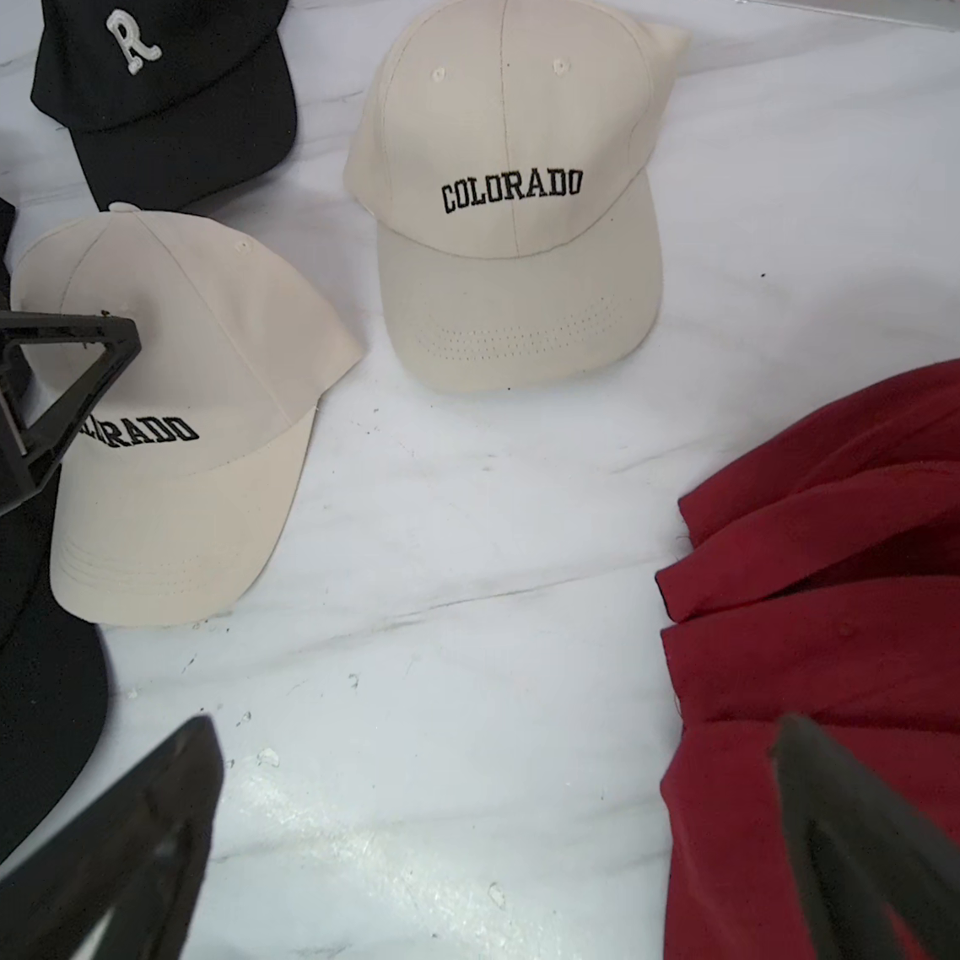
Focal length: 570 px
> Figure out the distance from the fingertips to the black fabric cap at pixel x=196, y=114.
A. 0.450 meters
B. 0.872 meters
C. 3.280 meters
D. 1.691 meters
A. 0.450 meters
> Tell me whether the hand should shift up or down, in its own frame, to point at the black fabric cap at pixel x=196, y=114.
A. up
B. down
A. up
